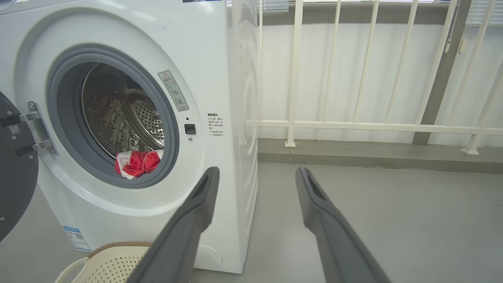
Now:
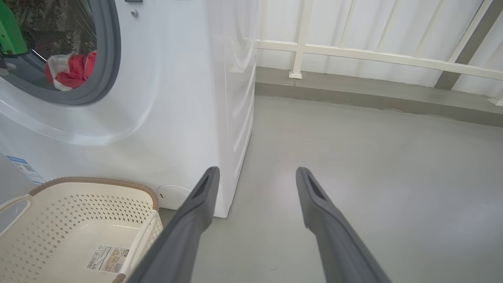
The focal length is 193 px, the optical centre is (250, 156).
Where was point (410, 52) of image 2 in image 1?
[381, 119]
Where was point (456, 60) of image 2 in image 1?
[421, 122]
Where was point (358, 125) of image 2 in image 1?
[349, 183]
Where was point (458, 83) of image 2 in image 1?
[431, 138]
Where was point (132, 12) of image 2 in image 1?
[188, 138]
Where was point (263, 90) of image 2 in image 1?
[265, 158]
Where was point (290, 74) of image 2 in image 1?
[286, 144]
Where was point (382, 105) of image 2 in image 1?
[367, 163]
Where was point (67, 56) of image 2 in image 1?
[129, 153]
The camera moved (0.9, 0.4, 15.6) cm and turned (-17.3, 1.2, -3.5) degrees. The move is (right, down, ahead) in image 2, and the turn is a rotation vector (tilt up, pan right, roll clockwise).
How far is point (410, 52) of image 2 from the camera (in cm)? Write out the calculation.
Match in image 1: (381, 119)
Lens distortion: too large to triangulate
Depth by eye ≈ 97.5 cm
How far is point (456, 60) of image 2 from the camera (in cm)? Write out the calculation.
Match in image 1: (421, 122)
Lens distortion: too large to triangulate
Depth by eye ≈ 95.0 cm
